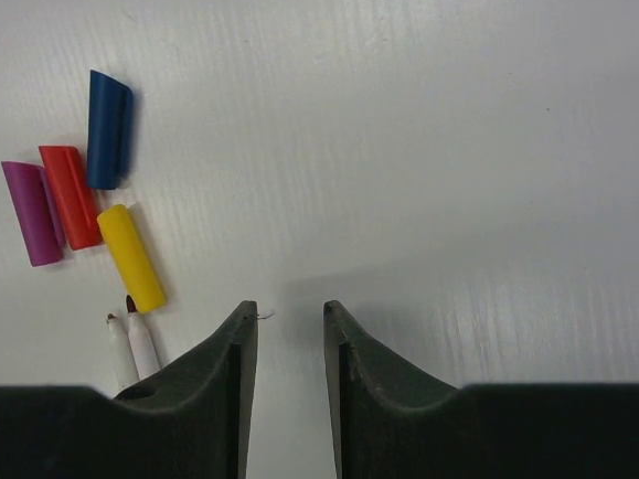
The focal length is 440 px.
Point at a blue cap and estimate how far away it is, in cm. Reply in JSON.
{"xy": [110, 97], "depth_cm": 15.3}
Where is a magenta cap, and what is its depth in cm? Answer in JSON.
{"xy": [34, 203], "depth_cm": 16.6}
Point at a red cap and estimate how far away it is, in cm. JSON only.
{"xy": [63, 169], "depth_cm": 16.1}
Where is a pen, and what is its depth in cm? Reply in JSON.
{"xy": [139, 338], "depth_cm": 17.3}
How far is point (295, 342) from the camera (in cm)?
16.7
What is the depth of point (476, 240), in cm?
15.1
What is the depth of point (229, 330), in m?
0.114
